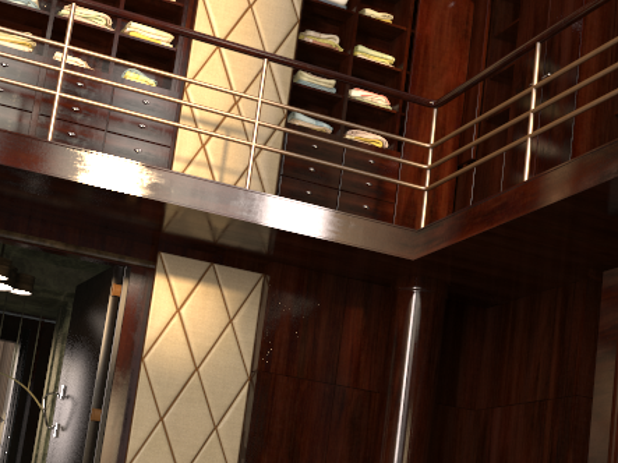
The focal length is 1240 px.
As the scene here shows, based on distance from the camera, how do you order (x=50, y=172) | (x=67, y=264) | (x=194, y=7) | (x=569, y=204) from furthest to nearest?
(x=67, y=264)
(x=194, y=7)
(x=50, y=172)
(x=569, y=204)

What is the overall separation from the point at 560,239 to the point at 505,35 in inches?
88.7

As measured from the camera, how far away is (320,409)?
22.1 feet

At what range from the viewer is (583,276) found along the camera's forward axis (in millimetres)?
6266

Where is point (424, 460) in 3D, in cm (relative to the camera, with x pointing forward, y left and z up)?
(651, -62, -122)

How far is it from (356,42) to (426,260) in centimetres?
200

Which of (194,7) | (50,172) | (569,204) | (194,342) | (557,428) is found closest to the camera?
(569,204)

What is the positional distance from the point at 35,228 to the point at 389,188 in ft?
6.77

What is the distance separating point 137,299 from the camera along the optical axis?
6716mm

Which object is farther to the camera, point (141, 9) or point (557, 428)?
point (141, 9)

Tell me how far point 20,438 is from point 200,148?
98.7 inches

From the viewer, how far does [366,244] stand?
249 inches

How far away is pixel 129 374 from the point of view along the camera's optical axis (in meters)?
6.61

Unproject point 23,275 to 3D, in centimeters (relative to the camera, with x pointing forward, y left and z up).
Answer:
(730, 166, -26)

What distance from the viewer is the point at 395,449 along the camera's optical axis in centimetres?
647

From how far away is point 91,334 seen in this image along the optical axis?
6.87 meters

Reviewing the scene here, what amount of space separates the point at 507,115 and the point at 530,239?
1758 mm

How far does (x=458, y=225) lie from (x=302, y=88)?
1.78 m

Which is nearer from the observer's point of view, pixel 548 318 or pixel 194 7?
pixel 548 318

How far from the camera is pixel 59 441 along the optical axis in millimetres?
6986

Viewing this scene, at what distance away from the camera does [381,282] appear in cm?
696

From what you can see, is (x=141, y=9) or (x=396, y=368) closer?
(x=396, y=368)

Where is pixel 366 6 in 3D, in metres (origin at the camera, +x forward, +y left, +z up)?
(7.90, -0.36, 1.41)
